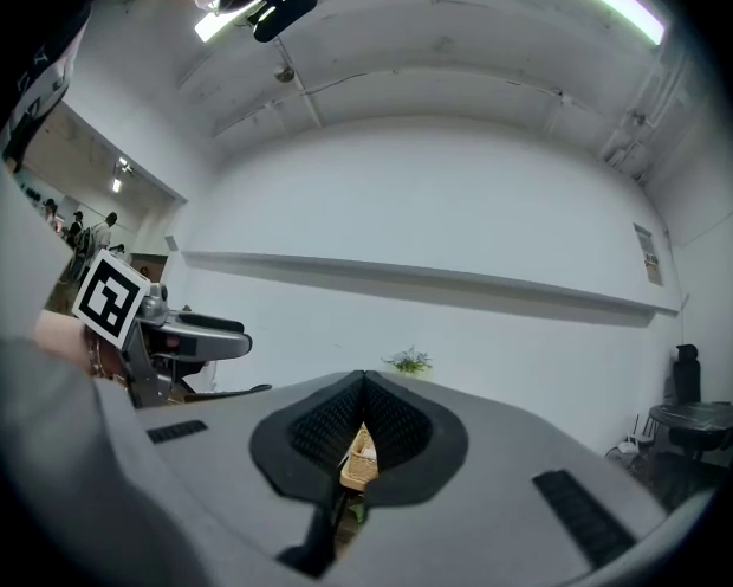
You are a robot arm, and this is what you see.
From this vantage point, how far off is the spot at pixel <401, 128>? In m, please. 1.22 metres
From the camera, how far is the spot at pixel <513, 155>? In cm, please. 91 centimetres
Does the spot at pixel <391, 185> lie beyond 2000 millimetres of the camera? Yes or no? No
